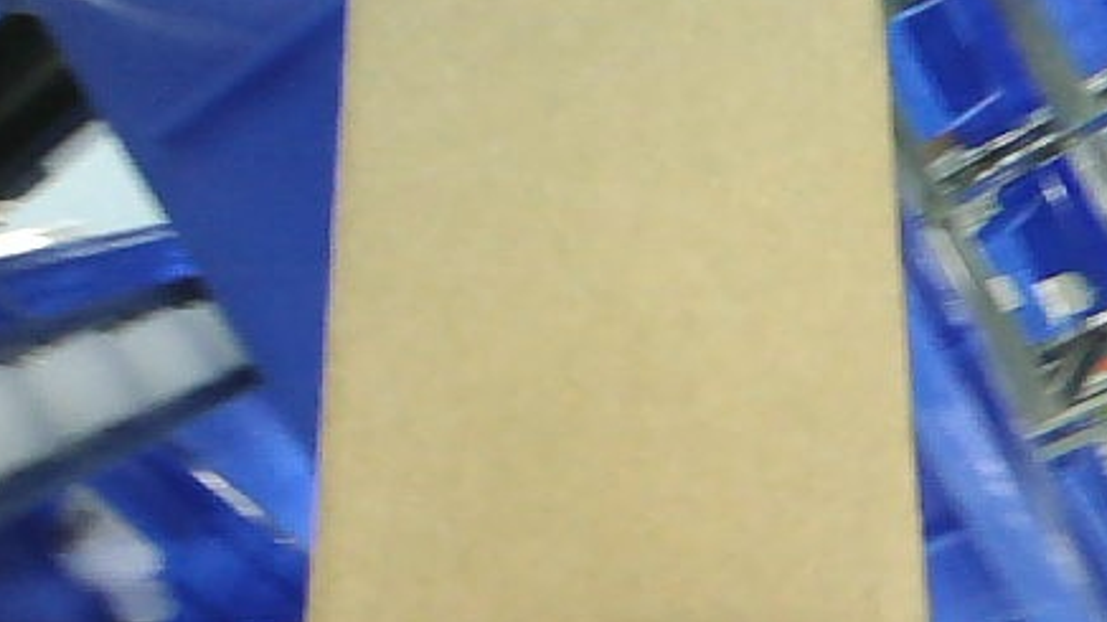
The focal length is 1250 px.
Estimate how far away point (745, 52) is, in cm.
10.4
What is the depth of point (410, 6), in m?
0.106
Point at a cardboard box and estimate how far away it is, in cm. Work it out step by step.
Location: (615, 407)
Opposite edges: (323, 431), (912, 431)
Size in pixels = 912 - 323 = 589 px
Real size ≈ 4.6 cm
Depth = focal length × real size / size in pixels = 1250 × 4.6 / 589 = 9.8 cm
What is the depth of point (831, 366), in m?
0.099
